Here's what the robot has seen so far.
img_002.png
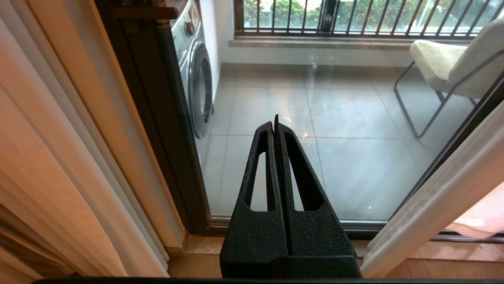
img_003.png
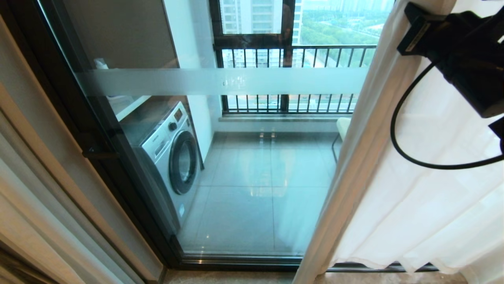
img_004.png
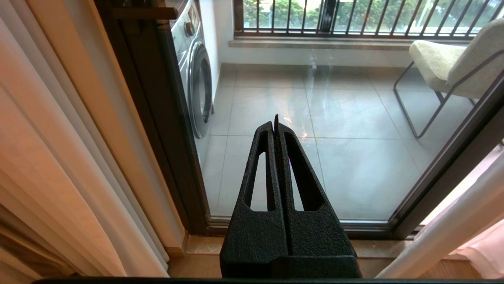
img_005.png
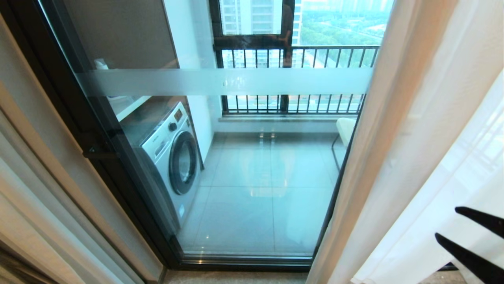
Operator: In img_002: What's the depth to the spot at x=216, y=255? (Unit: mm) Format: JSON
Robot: {"result_mm": 1127}
